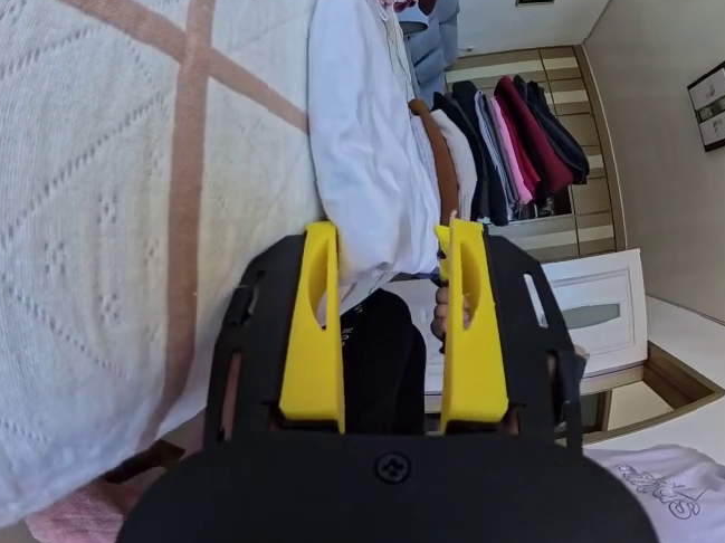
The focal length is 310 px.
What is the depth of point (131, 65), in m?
0.057
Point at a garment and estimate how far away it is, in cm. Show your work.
Position in the image: (459, 148)
Endpoints: (446, 114), (472, 209)
Size in pixels = √((472 − 446)² + (209 − 114)²) = 98 px
True size ≈ 24.2 cm
Distance from the camera = focal length × true size ÷ size in pixels = 310 × 24.2 ÷ 98 = 76.6 cm
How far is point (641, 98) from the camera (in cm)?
240.1
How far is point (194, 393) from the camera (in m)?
0.089
